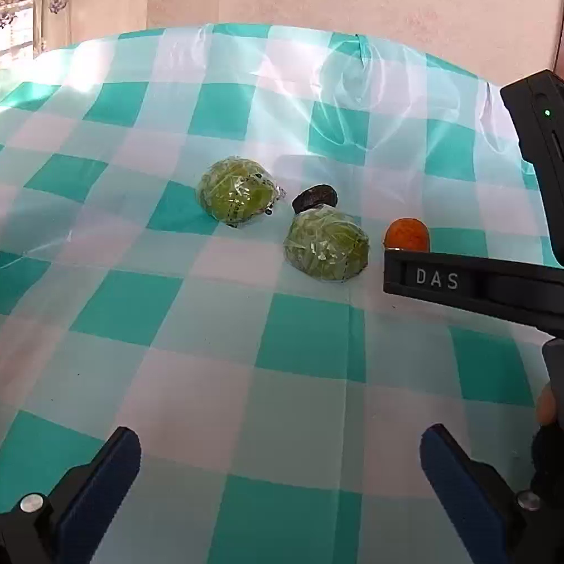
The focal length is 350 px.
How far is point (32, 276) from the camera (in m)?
0.203
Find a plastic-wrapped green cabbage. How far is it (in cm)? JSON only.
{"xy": [324, 245], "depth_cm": 21.3}
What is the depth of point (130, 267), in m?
0.218
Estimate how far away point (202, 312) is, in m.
0.195
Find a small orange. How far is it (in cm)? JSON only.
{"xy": [405, 232], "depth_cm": 22.2}
